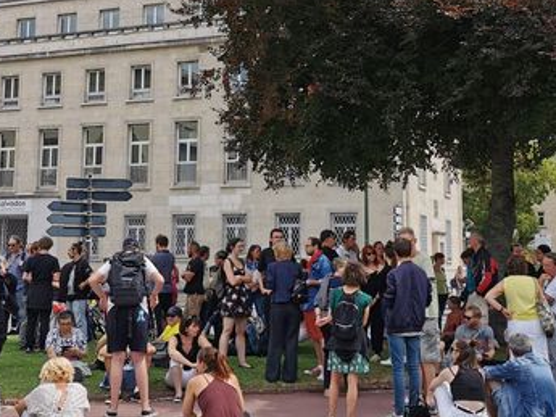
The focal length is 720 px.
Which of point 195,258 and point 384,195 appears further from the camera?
point 384,195

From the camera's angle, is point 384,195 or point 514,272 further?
point 384,195

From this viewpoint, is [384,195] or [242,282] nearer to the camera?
[242,282]

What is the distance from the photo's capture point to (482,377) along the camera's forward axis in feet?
22.9

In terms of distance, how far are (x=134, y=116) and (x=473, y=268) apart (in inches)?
1198

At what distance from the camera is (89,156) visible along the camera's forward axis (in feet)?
132

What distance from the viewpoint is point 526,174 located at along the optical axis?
160 ft

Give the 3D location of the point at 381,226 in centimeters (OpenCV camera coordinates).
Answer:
(506, 88, 3539)

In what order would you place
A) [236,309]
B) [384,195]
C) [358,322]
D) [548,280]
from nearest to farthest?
[358,322], [548,280], [236,309], [384,195]

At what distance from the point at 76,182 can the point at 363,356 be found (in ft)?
18.7

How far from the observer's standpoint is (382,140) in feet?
42.2

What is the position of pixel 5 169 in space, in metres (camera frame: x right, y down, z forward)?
(-15.66, -2.22, 41.52)

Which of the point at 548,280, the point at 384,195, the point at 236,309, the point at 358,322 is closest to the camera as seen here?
the point at 358,322

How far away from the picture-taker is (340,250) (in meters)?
13.9

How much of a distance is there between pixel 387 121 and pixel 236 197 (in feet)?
87.6

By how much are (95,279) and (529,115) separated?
7.11 m

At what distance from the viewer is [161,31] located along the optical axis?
39653 mm

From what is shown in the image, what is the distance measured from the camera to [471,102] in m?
12.2

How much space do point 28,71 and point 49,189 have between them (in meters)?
7.16

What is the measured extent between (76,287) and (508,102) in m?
8.05

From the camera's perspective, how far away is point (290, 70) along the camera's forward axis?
12.0 meters

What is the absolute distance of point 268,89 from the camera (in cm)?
1193

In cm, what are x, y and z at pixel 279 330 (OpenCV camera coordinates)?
(2, 176, 1031)
